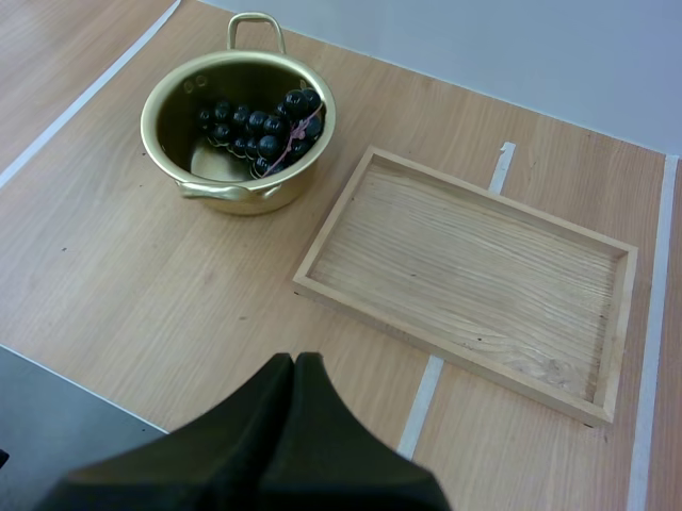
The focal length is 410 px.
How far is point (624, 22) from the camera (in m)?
0.357
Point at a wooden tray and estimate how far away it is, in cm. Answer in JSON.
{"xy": [493, 284], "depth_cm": 35.7}
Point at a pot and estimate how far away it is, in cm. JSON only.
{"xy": [252, 77], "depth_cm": 40.5}
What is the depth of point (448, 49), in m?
0.448
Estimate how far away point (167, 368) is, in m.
0.326
